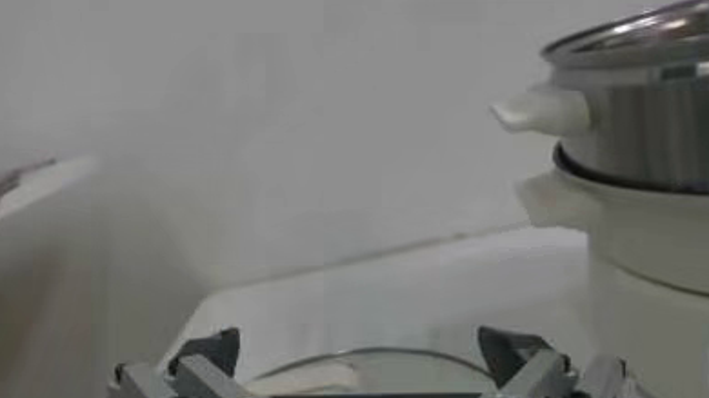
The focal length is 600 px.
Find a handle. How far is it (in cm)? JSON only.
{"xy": [548, 109], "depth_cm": 33.9}
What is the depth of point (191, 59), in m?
0.698
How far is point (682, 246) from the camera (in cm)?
29.8
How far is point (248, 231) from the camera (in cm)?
74.8
